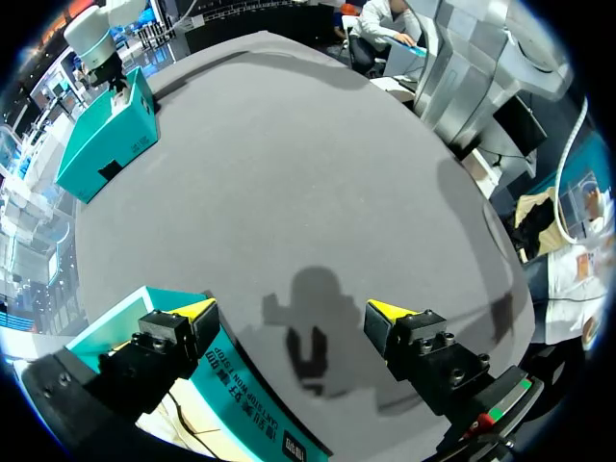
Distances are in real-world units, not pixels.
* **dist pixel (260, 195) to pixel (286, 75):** 407 millimeters
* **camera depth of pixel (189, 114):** 409 millimeters
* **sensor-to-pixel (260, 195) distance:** 331 millimeters
